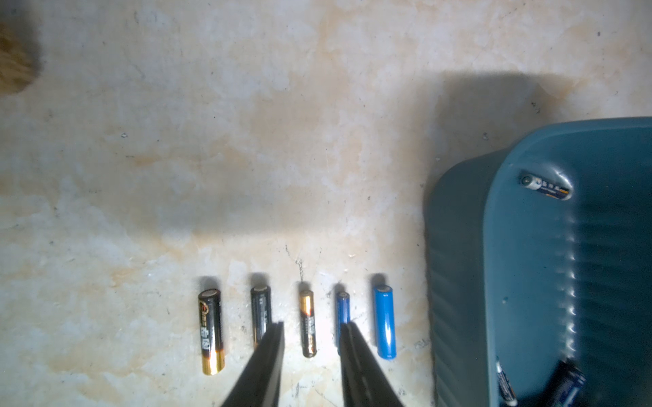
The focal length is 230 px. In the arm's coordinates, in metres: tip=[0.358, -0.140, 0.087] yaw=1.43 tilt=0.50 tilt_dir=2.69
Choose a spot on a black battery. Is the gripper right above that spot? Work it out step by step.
Black battery: at (261, 293)
Going straight down, the gripper lands at: (302, 278)
Offset right in the picture ~ -0.029 m
Offset up in the picture ~ -0.004 m
Picture right, in the arm's axes = (cos(yaw), sin(yaw)) = (cos(1.43), sin(1.43)) = (0.140, 0.990)
Picture up, in the arm's axes = (-sin(yaw), cos(yaw)) = (-0.990, 0.140)
Move = offset right * picture right + offset up * picture up = -0.029 * (0.140, 0.990) + (-0.004) * (-0.990, 0.140) = (0.000, -0.029) m
Target = tip + move = (0.358, -0.140) + (0.000, -0.029) = (0.358, -0.169) m
Distance to move = sqrt(0.000**2 + (-0.029)**2) = 0.029 m
Lined up (within 0.02 m)? 0.029 >= 0.02, so no
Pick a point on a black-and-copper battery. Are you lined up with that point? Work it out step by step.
Black-and-copper battery: at (211, 295)
Going straight down, the gripper lands at: (302, 278)
Offset right in the picture ~ -0.060 m
Offset up in the picture ~ -0.004 m
Picture right, in the arm's axes = (cos(yaw), sin(yaw)) = (cos(1.43), sin(1.43)) = (0.140, 0.990)
Picture up, in the arm's axes = (-sin(yaw), cos(yaw)) = (-0.990, 0.140)
Move = offset right * picture right + offset up * picture up = -0.060 * (0.140, 0.990) + (-0.004) * (-0.990, 0.140) = (-0.004, -0.060) m
Target = tip + move = (0.358, -0.140) + (-0.004, -0.060) = (0.354, -0.200) m
Distance to move = sqrt((-0.004)**2 + (-0.060)**2) = 0.060 m
Lined up (within 0.02 m)? 0.060 >= 0.02, so no
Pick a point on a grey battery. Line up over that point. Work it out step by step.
Grey battery: at (530, 181)
Going straight down, the gripper lands at: (302, 278)
Offset right in the picture ~ 0.180 m
Offset up in the picture ~ 0.067 m
Picture right, in the arm's axes = (cos(yaw), sin(yaw)) = (cos(1.43), sin(1.43)) = (0.140, 0.990)
Picture up, in the arm's axes = (-sin(yaw), cos(yaw)) = (-0.990, 0.140)
Move = offset right * picture right + offset up * picture up = 0.180 * (0.140, 0.990) + 0.067 * (-0.990, 0.140) = (-0.041, 0.188) m
Target = tip + move = (0.358, -0.140) + (-0.041, 0.188) = (0.317, 0.048) m
Distance to move = sqrt((-0.041)**2 + 0.188**2) = 0.192 m
Lined up before moving (within 0.02 m)? 0.192 >= 0.02, so no
